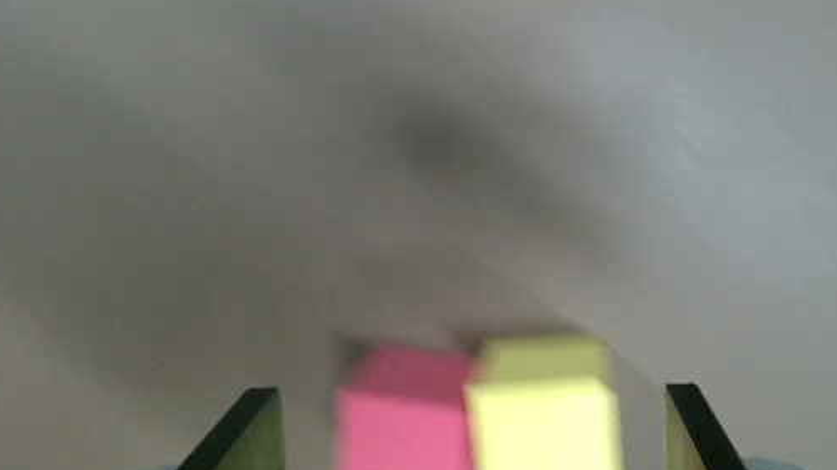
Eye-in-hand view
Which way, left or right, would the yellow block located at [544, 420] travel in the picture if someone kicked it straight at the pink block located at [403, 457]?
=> left
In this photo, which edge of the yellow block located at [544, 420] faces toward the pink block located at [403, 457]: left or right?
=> left
